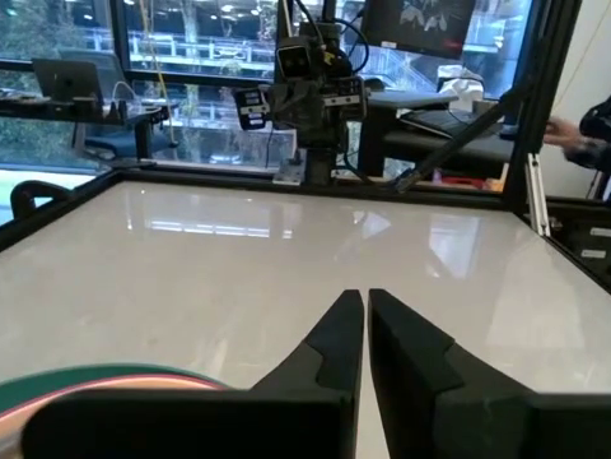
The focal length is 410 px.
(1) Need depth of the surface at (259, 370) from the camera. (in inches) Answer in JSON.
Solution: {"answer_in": 13.0}
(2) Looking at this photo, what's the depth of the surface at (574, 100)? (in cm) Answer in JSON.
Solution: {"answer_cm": 254.2}
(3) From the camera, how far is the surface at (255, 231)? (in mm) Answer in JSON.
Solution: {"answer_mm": 586}
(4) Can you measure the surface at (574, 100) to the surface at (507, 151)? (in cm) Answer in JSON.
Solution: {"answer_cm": 207.8}
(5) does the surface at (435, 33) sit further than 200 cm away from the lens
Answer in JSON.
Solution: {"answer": false}
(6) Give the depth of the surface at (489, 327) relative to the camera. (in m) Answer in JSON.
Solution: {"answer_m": 0.401}
